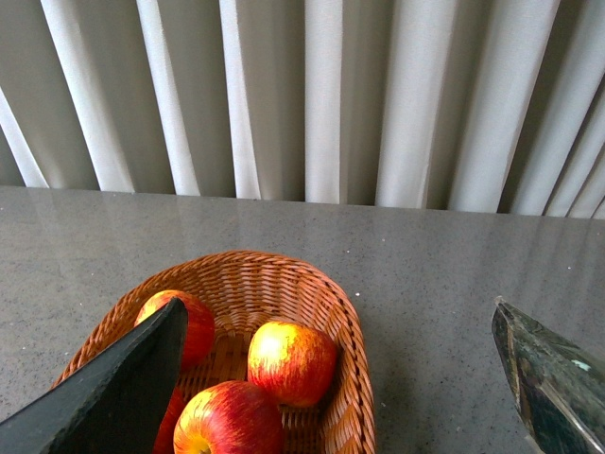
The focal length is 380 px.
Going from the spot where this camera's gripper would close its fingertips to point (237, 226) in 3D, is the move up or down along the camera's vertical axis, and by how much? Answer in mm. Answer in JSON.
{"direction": "up", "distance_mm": 32}

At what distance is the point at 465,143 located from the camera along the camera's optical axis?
2.068 ft

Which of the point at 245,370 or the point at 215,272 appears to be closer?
the point at 245,370

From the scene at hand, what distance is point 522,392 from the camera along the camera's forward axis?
85mm

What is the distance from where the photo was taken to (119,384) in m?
0.07

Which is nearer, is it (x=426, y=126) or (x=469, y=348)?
(x=469, y=348)

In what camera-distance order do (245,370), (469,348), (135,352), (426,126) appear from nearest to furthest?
(135,352) < (245,370) < (469,348) < (426,126)

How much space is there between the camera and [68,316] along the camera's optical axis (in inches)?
17.71

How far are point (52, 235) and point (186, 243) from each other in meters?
0.23

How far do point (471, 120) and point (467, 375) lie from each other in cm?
41.3

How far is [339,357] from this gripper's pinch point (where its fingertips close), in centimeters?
23.5

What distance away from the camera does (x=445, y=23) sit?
512mm

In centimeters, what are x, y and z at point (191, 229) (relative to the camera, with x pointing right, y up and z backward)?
(-18.1, 0.6, -61.9)

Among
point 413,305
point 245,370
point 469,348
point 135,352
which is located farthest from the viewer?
point 413,305

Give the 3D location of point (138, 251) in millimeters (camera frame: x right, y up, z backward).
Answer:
(-247, -28, -567)

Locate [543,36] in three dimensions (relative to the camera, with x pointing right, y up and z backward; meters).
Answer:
(0.322, 0.262, -0.499)

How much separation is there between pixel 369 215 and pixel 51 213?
0.57 meters

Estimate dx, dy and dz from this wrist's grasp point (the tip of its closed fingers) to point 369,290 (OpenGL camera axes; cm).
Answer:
(7.7, -5.3, -38.2)

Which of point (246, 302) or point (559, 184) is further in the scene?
point (559, 184)

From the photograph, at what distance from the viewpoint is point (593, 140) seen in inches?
22.57

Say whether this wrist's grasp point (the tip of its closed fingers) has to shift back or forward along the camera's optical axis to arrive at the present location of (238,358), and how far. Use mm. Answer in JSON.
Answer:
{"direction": "forward", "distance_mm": 273}

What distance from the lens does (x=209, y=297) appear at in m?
0.42

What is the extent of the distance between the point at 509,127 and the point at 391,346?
39.9 centimetres

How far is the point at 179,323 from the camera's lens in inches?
3.74

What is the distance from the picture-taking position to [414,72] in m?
0.56

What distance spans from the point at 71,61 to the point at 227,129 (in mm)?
259

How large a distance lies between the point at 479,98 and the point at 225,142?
0.43 m
